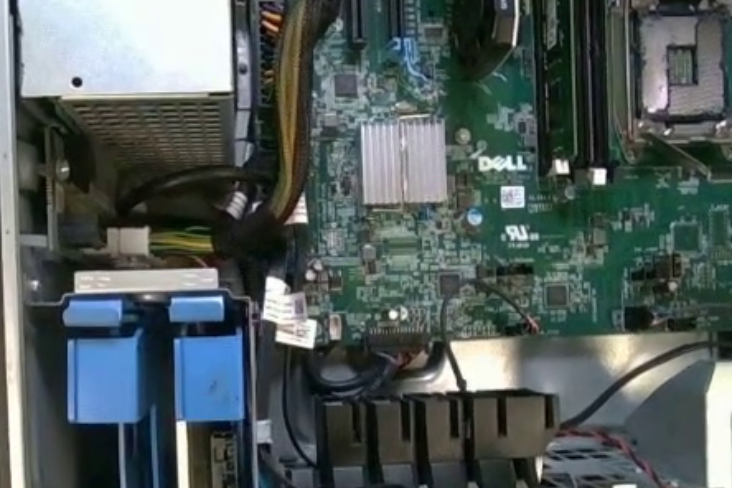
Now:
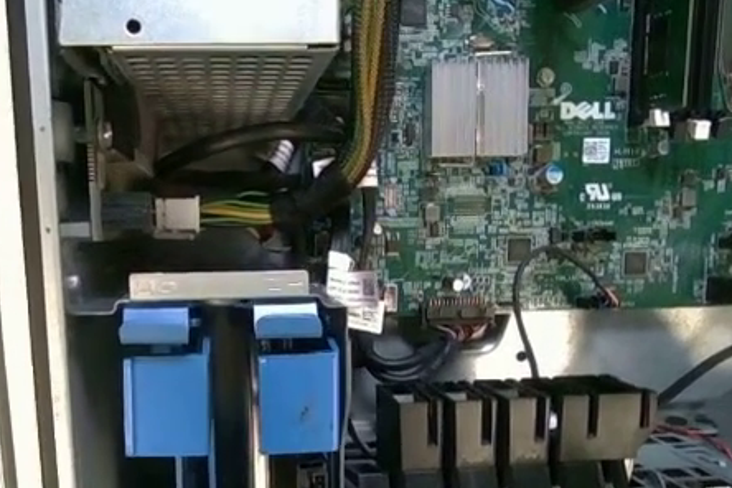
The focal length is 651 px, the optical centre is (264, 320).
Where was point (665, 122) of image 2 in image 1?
[565, 170]
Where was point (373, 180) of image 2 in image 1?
[303, 217]
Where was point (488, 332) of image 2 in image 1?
[430, 361]
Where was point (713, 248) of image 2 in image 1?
[626, 281]
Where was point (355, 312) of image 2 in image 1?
[289, 329]
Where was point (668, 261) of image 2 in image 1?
[586, 293]
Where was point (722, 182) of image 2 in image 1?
[629, 223]
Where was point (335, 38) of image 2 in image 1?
[230, 87]
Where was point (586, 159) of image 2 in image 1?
[504, 204]
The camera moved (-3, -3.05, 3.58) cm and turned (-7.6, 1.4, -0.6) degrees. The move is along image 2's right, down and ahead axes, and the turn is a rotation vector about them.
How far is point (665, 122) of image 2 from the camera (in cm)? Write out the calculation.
Match in image 1: (565, 170)
Lens distortion: small
Without the rotation = (565, 170) rotated by (7.6, -1.4, 0.6) degrees = (560, 81)
Shift in x = 560 - 665 = -105 px
Pixels from centre = 560 - 264 = 296 px
Depth = (focal length · move right - pixels from centre · move ahead) / shift = (651 · (-3) - 296 · 3.58) / (-105) = (-1953 - 1059.68) / (-105) = -3012.68 / (-105) = 28.7 cm
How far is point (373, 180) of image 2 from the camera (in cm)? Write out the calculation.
Match in image 1: (303, 217)
Lens distortion: small
Without the rotation = (303, 217) rotated by (7.6, -1.4, 0.6) degrees = (290, 127)
Shift in x = 290 - 373 = -83 px
Pixels from centre = 290 - 264 = 26 px
Depth = (focal length · move right - pixels from centre · move ahead) / shift = (651 · (-3) - 26 · 3.58) / (-83) = (-1953 - 93.08) / (-83) = -2046.08 / (-83) = 24.7 cm
